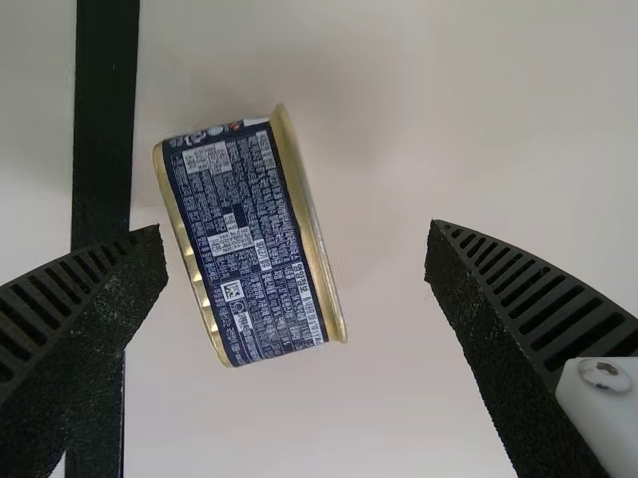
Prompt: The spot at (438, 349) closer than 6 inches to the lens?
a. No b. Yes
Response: a. No

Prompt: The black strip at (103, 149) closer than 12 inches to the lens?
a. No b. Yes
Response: b. Yes

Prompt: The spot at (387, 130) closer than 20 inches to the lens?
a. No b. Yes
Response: b. Yes

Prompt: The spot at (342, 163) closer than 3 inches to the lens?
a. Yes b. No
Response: b. No

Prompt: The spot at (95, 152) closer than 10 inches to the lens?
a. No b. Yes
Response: b. Yes

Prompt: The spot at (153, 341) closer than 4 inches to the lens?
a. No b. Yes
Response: a. No

